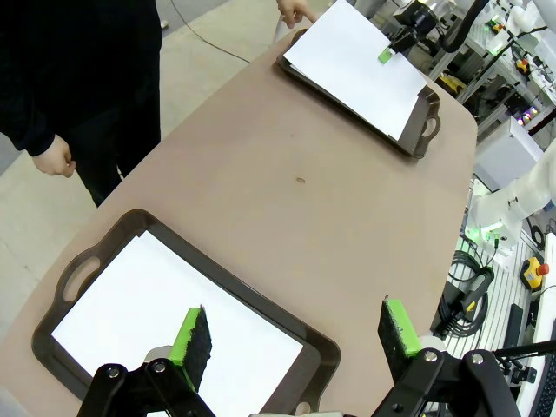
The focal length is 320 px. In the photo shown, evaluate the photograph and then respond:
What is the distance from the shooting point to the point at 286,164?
56.8cm

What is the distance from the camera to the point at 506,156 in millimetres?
1711

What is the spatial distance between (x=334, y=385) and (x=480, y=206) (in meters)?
0.704

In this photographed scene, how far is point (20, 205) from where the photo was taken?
3.954 ft

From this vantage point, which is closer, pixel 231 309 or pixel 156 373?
pixel 156 373

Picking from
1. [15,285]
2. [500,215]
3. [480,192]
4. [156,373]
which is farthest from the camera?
[15,285]

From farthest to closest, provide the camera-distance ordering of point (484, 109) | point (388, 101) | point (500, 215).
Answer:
point (484, 109) → point (500, 215) → point (388, 101)

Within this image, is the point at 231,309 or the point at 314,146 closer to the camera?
the point at 231,309

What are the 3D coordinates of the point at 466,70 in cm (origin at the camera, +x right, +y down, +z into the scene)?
(154.7, -114.2, 203.6)

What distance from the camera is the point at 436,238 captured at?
0.596 metres

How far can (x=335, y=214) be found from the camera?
553 mm

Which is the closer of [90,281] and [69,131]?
[90,281]

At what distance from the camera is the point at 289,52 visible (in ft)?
1.985

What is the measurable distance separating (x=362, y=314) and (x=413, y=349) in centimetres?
42.8

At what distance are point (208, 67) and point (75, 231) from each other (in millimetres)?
1249

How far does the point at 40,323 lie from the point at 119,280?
145mm

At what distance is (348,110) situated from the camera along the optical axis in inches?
25.40

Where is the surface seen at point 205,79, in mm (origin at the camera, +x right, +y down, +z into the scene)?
(-429, -798, 1751)

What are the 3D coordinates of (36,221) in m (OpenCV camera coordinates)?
(-1.162, 0.051, 1.209)

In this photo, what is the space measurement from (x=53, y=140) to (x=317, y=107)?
559 mm

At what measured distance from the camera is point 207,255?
0.440 meters

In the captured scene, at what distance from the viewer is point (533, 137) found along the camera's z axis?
1975mm

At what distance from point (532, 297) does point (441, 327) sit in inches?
19.45
